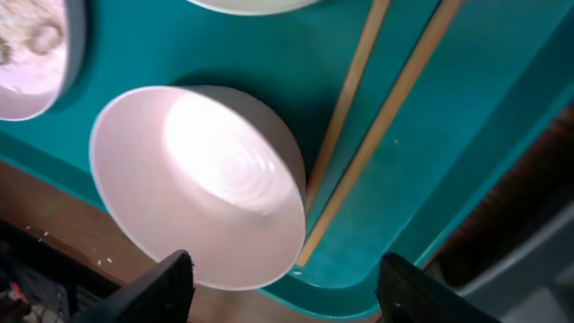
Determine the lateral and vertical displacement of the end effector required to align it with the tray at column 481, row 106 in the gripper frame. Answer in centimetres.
Right: 8.7 centimetres, then up: 4.0 centimetres.
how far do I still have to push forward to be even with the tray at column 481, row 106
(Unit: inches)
Approx. 2.2 inches.
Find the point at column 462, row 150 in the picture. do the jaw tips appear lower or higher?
Lower.
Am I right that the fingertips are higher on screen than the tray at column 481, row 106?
No.
